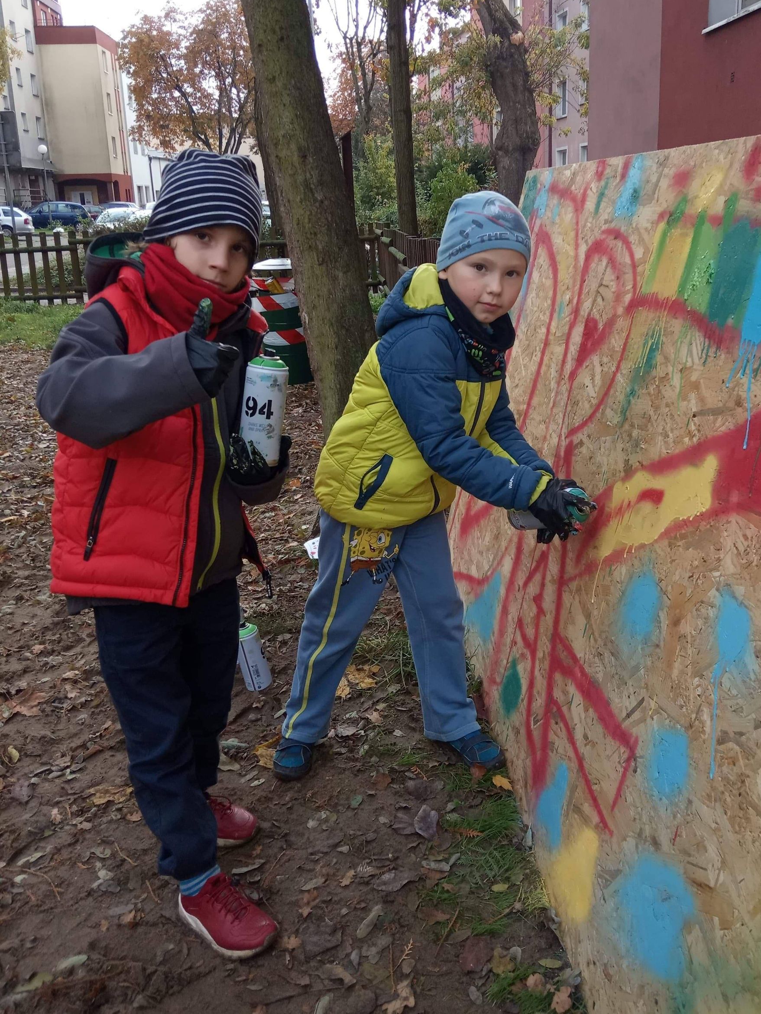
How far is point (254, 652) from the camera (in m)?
3.316
